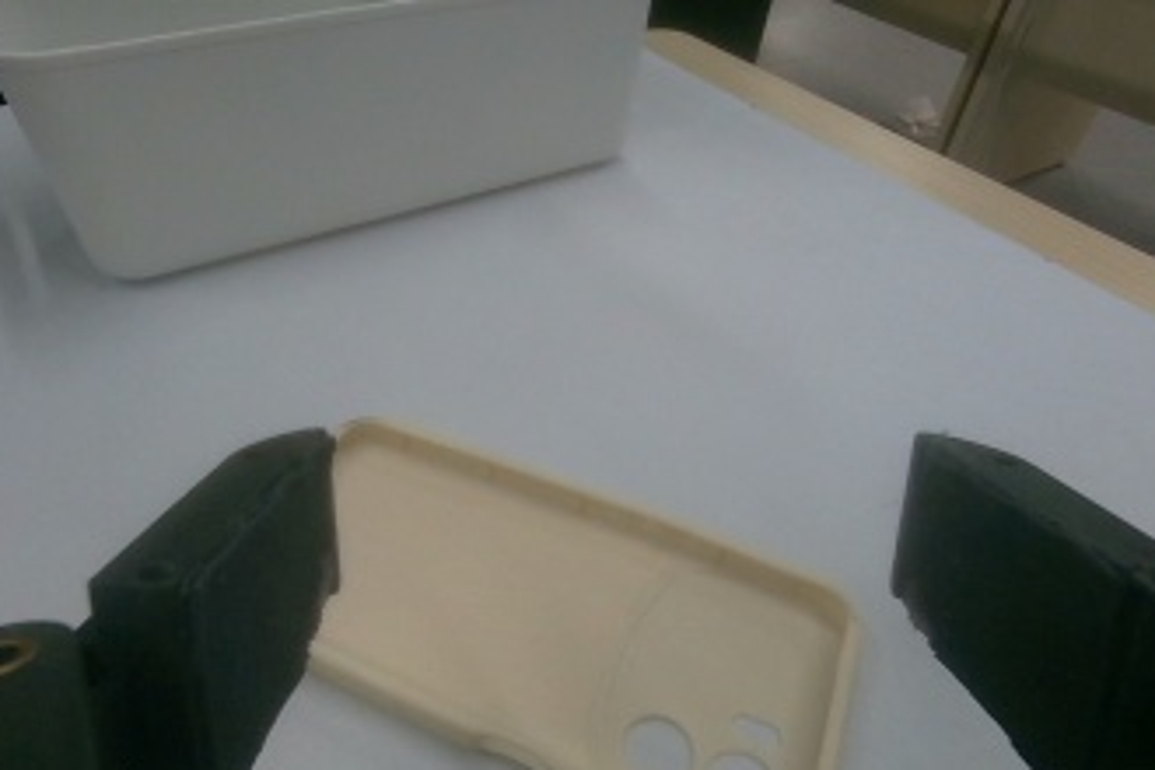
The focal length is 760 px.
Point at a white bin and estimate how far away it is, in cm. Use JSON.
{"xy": [243, 124], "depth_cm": 28.9}
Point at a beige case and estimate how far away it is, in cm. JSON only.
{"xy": [614, 652], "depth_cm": 20.5}
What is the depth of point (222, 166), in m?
0.29
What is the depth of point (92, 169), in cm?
27.3
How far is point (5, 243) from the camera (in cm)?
32.8
